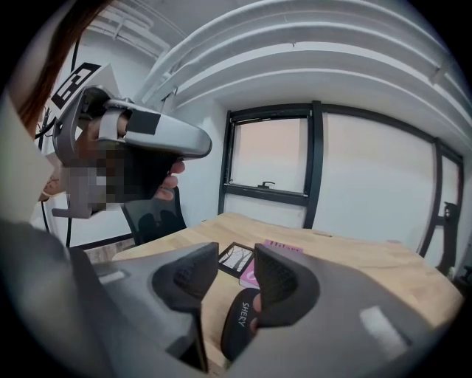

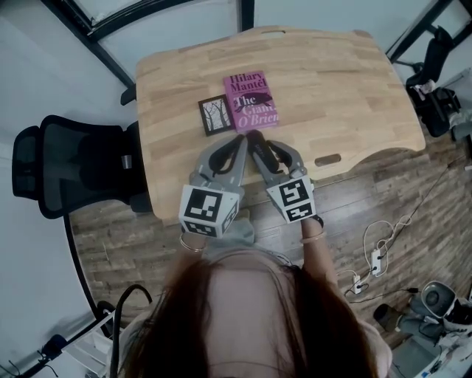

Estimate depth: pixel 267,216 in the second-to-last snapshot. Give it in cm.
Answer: About 110.1 cm.
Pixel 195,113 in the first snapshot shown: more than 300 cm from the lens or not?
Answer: No.
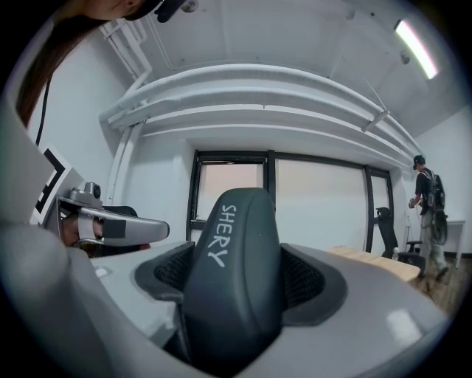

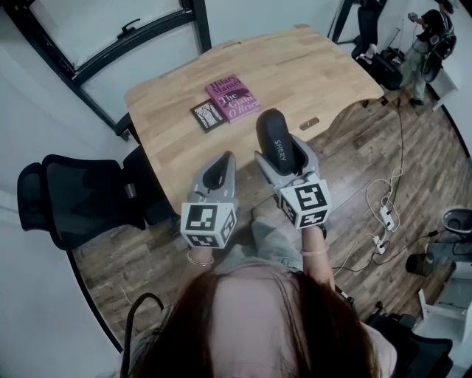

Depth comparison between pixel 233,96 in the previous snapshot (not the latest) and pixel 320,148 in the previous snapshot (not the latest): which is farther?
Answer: Pixel 320,148 in the previous snapshot (not the latest).
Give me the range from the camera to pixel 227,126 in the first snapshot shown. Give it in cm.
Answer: About 117.3 cm.
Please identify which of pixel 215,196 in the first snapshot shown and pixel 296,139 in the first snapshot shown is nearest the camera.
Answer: Pixel 296,139 in the first snapshot shown.
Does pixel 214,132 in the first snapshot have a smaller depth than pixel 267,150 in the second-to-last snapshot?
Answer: Yes.
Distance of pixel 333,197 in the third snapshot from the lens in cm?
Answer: About 119.2 cm.
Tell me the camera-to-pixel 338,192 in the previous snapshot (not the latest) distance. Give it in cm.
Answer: About 120.0 cm.
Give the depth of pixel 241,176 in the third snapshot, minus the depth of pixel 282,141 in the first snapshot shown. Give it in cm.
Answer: 33.1 cm.
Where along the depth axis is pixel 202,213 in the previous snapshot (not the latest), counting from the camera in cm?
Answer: About 129.6 cm.
